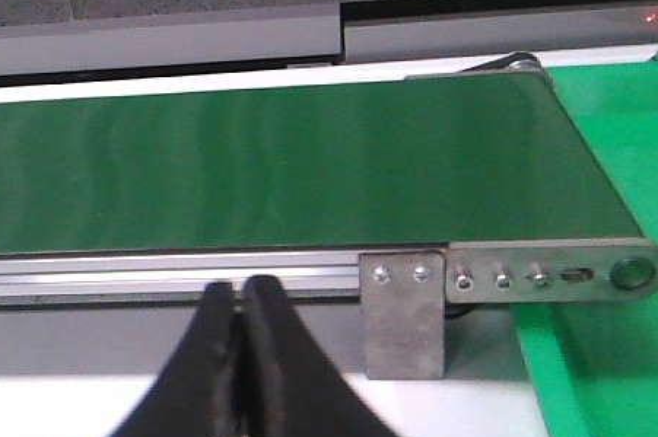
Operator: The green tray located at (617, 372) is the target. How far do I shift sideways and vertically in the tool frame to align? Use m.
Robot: 0.155 m to the right / 0.127 m down
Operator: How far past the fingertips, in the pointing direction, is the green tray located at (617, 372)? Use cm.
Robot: 15.3 cm
